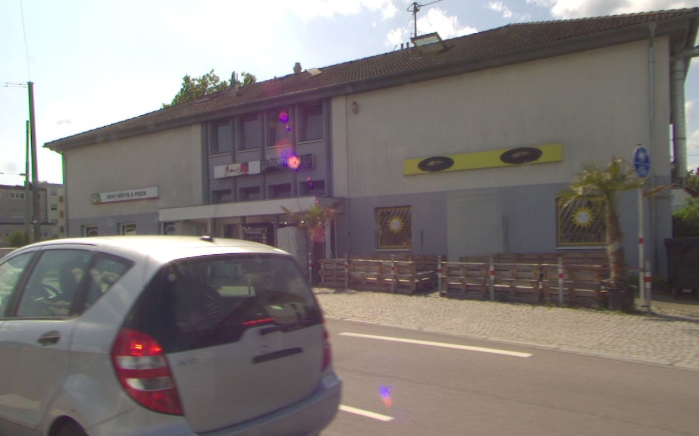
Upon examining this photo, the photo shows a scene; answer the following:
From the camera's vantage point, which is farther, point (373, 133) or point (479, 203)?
point (373, 133)

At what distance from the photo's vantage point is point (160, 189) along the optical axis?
23975 millimetres

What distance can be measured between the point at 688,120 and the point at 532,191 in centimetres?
434

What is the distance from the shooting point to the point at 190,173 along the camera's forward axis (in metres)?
23.2

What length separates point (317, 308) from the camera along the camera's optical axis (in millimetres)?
3256

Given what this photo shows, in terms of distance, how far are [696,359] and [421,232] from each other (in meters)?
11.0

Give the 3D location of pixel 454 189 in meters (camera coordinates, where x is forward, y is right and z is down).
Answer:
(17.20, 3.44, -0.87)

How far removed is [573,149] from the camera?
1549 cm

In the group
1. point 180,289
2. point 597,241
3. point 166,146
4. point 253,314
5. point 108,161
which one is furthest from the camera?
point 108,161

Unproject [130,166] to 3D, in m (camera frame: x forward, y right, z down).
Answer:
(25.14, -10.68, -2.43)

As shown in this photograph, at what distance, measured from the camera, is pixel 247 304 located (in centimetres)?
406

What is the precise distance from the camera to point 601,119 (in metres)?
15.2

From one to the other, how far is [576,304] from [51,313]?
389 inches

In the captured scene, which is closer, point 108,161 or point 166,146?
point 166,146

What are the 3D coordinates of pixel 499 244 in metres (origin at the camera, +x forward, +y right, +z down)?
(16.64, 4.75, 0.83)

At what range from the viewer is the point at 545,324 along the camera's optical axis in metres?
9.36

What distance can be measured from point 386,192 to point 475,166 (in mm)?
3268

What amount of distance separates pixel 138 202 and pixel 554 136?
18731 mm

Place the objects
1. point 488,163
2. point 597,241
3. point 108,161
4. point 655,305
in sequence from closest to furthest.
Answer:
point 655,305
point 597,241
point 488,163
point 108,161

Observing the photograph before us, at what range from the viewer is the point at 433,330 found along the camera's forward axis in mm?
9401

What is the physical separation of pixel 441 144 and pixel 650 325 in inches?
384

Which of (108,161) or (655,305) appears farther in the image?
(108,161)

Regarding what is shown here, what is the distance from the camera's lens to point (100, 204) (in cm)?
2630
